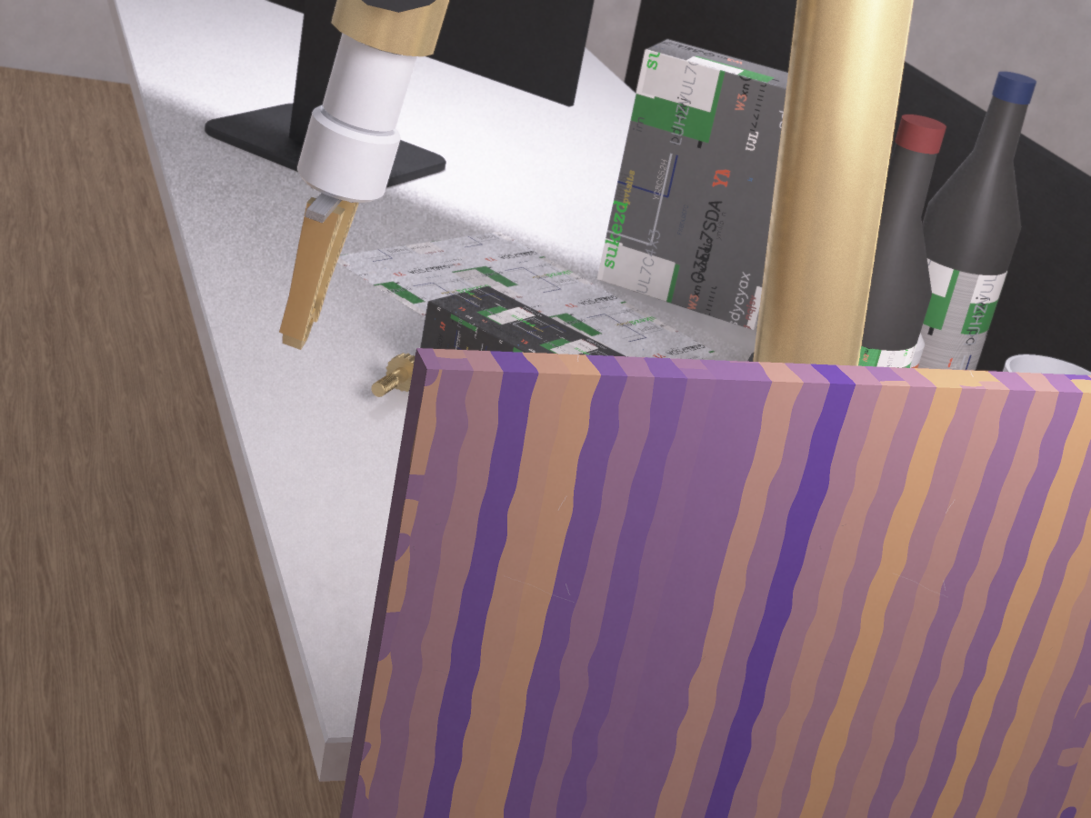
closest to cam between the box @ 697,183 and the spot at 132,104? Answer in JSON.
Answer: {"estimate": "box @ 697,183"}
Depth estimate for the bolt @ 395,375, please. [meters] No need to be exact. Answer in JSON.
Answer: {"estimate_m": 1.3}
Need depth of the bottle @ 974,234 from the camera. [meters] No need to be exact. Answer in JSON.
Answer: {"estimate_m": 1.3}
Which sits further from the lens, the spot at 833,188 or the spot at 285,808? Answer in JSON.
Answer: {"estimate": "spot at 285,808"}
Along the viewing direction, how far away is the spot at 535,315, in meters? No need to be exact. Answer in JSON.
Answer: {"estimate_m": 1.3}
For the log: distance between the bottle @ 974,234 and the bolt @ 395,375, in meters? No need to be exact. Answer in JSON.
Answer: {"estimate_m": 0.5}
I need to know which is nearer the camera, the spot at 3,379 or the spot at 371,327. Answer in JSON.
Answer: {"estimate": "spot at 371,327"}
